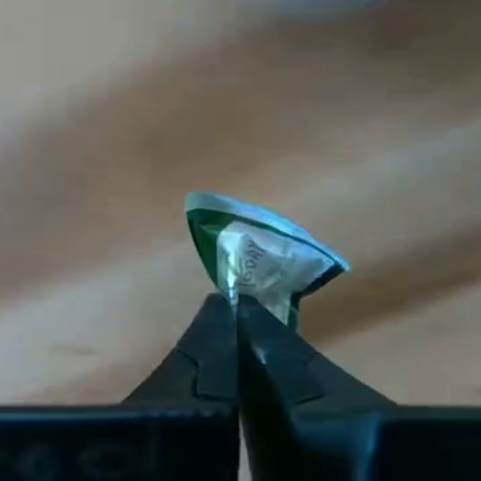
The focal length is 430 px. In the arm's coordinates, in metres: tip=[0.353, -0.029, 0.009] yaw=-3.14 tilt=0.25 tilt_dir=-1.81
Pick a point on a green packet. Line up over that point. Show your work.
Green packet: pixel (266, 261)
Going straight down, the gripper lands at: (231, 308)
Error right in the image: about 0.007 m
Error up in the image: about 0.014 m
Image right, in the arm's axes = (cos(yaw), sin(yaw)) = (cos(-3.14), sin(-3.14)) = (-1.000, -0.002)
Image up, in the arm's axes = (-sin(yaw), cos(yaw)) = (0.002, -1.000)
Move = error right * image right + error up * image up = 0.007 * (-1.000, -0.002) + 0.014 * (0.002, -1.000) = (-0.007, -0.014) m
New position = tip + move = (0.353, -0.029) + (-0.007, -0.014) = (0.346, -0.043) m
Length of the move = sqrt((-0.007)^2 + (-0.014)^2) = 0.016 m
Lined up already (within 0.02 m)? 0.016 < 0.02, so yes
